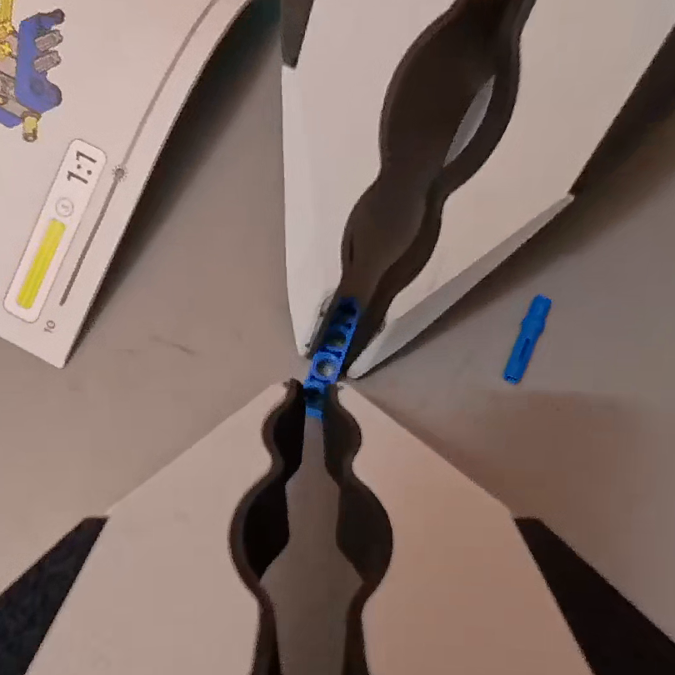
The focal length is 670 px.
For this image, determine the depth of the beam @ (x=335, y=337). It's roughly 17.5 centimetres from the lens.
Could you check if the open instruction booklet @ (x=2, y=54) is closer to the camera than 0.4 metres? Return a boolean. True
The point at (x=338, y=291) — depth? 15.6 centimetres or so.
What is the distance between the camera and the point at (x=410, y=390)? It's roughly 17.7 centimetres from the lens.
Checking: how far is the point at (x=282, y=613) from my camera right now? Roughly 15.5 centimetres.
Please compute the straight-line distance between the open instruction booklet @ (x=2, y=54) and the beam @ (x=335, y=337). It comes to 10.8 centimetres.
